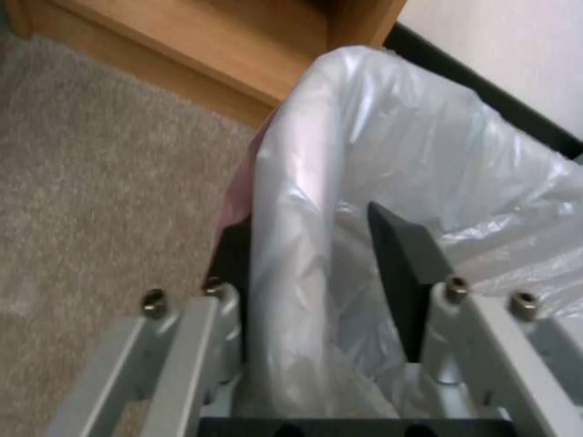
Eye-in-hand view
How far does the camera sit from pixel [112, 25]?
[a] 734 mm
[b] 338 mm
[c] 1593 mm
[d] 3458 mm
Answer: [b] 338 mm
Pixel [56, 238] is how far from the camera?
[a] 143 mm
[b] 32 mm
[c] 299 mm
[d] 68 mm
Answer: [c] 299 mm
What depth would a depth sensor at the camera report for pixel [49, 181]?
[a] 860 mm
[b] 518 mm
[c] 312 mm
Answer: [c] 312 mm
What's the depth of pixel [57, 102] in this frame?
[a] 624 mm
[b] 339 mm
Answer: [b] 339 mm
Distance, pixel [85, 152] to pixel [510, 21]?
[a] 1758 mm
[b] 1176 mm
[c] 786 mm
Answer: [c] 786 mm
i need the depth for pixel [85, 152]
[a] 88 mm
[b] 171 mm
[c] 335 mm
Answer: [c] 335 mm
Give me the range from the camera to pixel [190, 93].
[a] 397 mm
[b] 107 mm
[c] 55 mm
[d] 206 mm
Answer: [a] 397 mm
Give the 3D distance separating pixel [49, 181] and pixel [56, 238].
[a] 31 mm
[b] 20 mm
[c] 13 mm
[d] 50 mm
Answer: [d] 50 mm
